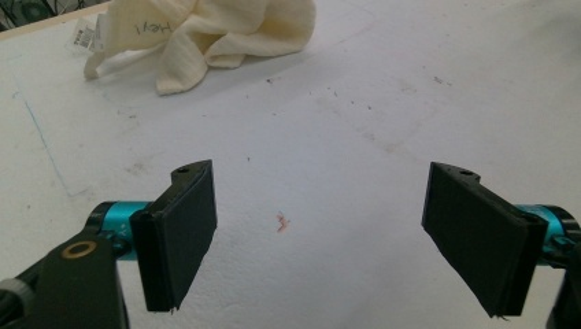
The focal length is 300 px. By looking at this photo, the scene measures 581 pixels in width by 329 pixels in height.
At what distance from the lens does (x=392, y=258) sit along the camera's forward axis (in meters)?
0.160

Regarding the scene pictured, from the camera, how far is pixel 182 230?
3.07 inches

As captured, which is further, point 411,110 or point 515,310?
point 411,110

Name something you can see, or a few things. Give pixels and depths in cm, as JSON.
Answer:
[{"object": "small tag", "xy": [84, 36], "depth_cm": 28.5}]

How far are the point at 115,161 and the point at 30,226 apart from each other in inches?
2.35

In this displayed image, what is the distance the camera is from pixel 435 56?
0.921ft

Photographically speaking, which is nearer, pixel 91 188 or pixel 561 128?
pixel 91 188

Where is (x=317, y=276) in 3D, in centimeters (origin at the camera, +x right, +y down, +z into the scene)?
(1.4, 5.8, 15.5)

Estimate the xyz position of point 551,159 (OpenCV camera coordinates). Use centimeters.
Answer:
(17.8, -0.3, 20.1)

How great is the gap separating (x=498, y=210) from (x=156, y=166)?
0.634 ft

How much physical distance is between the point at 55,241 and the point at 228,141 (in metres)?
0.118

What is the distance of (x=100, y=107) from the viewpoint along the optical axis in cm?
24.3

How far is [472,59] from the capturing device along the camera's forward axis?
27.8 centimetres

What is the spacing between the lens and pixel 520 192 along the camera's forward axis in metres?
0.185

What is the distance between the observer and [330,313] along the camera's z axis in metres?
0.144

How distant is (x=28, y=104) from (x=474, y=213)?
32.3 cm

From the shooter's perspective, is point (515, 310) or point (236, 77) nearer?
point (515, 310)

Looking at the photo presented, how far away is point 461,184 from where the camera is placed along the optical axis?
86 mm
